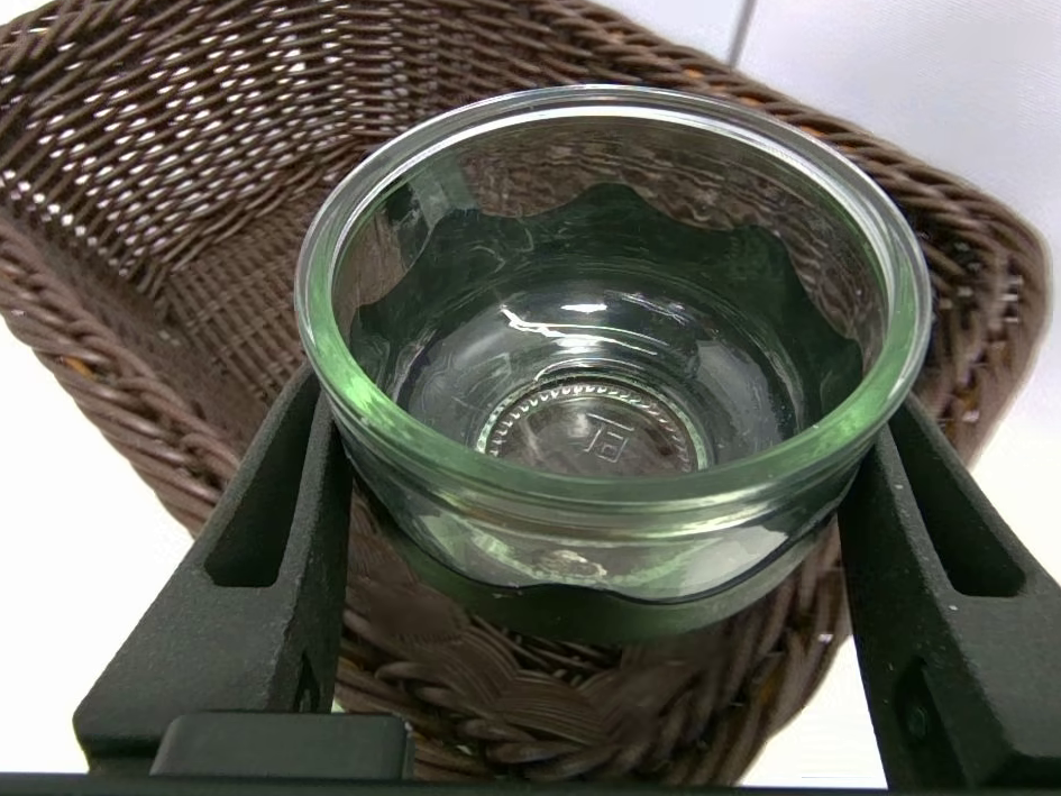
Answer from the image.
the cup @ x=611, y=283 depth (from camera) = 13.7cm
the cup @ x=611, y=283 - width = 7.8cm
